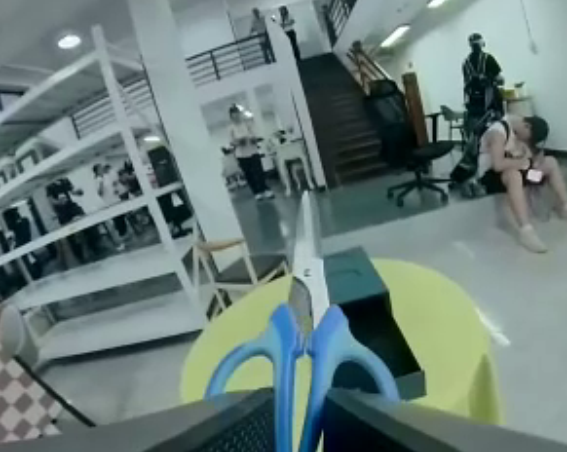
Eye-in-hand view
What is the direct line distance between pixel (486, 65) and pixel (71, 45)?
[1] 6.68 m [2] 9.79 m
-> [1]
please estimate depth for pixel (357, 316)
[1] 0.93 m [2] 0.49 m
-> [2]
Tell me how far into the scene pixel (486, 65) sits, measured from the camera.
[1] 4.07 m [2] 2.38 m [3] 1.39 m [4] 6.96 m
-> [2]
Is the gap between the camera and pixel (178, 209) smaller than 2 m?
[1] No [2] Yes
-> [1]
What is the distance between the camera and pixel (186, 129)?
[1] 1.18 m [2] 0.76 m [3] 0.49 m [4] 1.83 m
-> [4]
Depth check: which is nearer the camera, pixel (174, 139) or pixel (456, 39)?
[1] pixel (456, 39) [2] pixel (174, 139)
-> [2]
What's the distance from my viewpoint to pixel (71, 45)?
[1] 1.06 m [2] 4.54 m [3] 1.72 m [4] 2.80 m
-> [2]
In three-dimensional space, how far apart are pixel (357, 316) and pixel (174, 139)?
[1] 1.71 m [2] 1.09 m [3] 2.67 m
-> [1]
